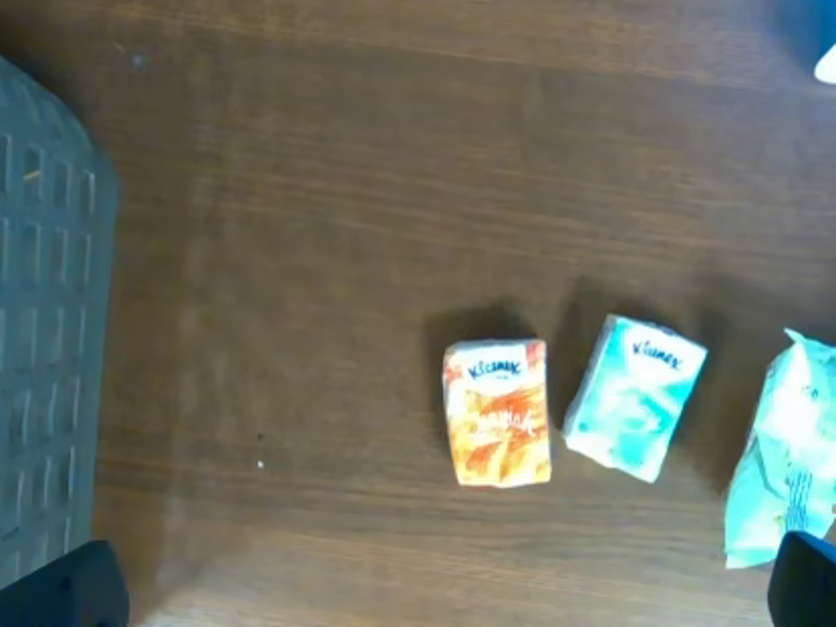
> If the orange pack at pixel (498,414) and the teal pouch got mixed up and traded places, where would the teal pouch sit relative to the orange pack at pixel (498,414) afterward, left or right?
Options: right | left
left
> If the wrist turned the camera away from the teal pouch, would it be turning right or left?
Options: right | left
left
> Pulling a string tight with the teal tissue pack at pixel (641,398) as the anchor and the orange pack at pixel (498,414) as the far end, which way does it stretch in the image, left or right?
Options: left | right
left
